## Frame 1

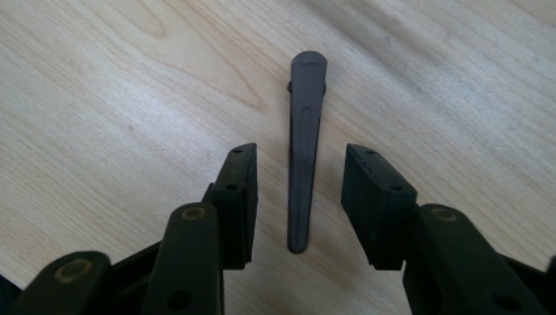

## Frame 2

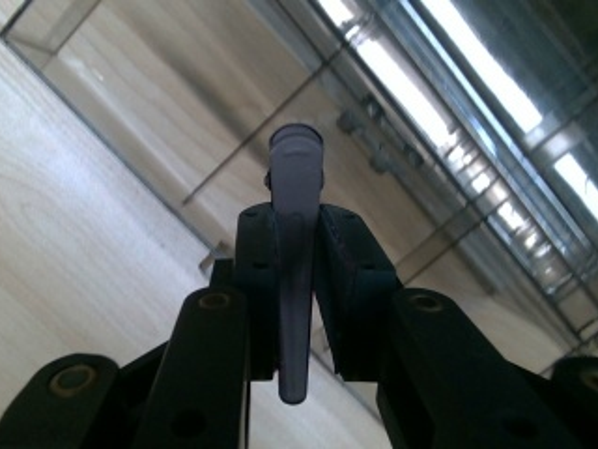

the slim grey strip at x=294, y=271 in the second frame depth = 0.096 m.
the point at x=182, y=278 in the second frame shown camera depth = 0.225 m.
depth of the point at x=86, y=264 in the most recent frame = 0.220 m.
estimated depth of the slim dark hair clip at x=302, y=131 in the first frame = 0.106 m.
